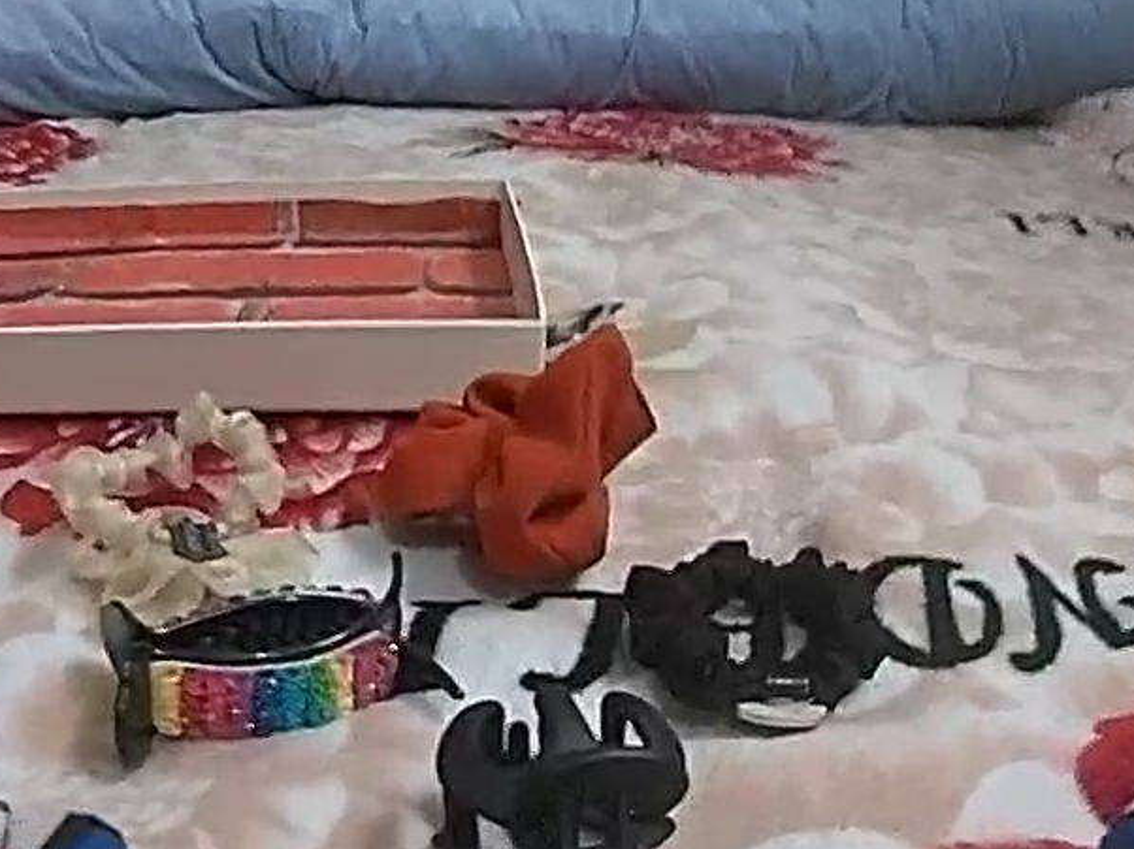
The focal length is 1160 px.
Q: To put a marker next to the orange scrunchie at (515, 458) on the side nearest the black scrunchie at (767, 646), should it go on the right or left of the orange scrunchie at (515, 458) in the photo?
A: right
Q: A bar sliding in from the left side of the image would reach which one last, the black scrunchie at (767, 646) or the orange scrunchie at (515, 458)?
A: the black scrunchie
